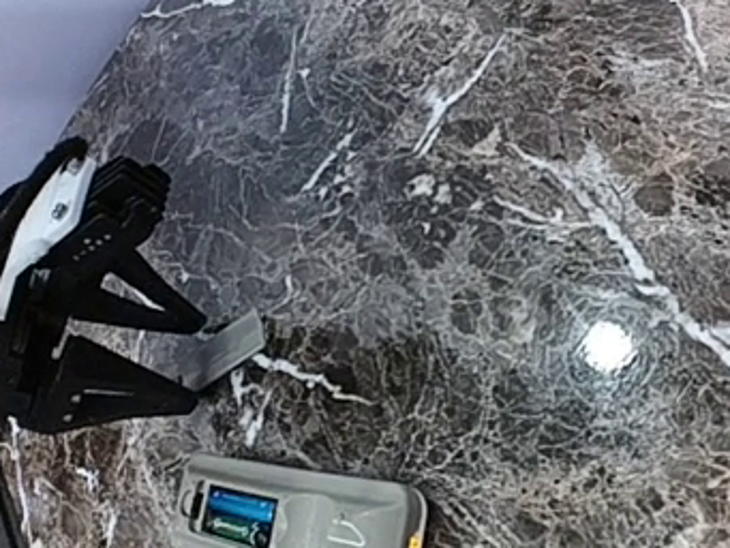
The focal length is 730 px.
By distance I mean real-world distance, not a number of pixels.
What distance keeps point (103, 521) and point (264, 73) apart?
0.291 metres

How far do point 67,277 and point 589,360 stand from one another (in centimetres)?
21.1

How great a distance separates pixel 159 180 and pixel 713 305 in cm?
20.9

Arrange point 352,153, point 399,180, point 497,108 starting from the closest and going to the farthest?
point 497,108
point 399,180
point 352,153

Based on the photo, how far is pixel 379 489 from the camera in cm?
25.3

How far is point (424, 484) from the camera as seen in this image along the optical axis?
0.263 meters

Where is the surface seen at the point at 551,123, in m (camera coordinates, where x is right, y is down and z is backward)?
(0.076, -0.062, -0.289)

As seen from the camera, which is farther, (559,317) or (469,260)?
(469,260)

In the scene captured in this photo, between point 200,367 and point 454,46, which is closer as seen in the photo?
point 454,46

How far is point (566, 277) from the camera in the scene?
25.8 centimetres

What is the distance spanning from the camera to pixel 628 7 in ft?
0.939

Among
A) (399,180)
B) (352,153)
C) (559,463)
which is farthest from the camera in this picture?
(352,153)

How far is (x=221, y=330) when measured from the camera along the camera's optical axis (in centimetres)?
37.4

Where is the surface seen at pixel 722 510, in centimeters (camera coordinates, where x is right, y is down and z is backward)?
(10.4, 7.1, -19.0)

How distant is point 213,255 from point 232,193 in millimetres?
40

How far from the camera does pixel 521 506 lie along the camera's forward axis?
23.4 centimetres

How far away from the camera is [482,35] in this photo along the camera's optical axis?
1.112ft

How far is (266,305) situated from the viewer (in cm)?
36.2

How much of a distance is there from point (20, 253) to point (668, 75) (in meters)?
0.269

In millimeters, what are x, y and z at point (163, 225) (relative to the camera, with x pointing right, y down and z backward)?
(-131, -31, -464)

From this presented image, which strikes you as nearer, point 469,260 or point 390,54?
point 469,260

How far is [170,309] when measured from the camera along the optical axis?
366mm

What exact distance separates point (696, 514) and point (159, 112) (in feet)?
1.563
